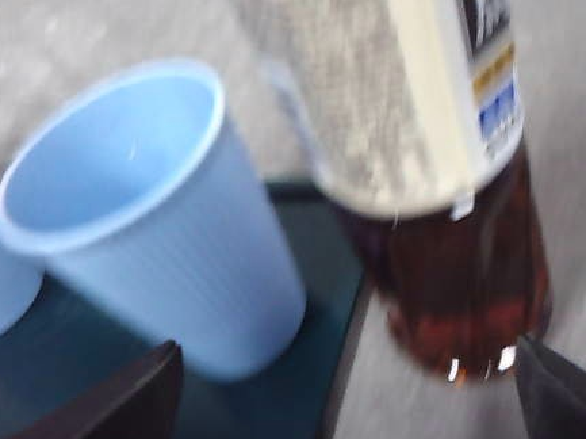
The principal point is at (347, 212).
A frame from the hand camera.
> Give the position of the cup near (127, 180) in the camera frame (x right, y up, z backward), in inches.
(-3.6, 0.5, -9.9)
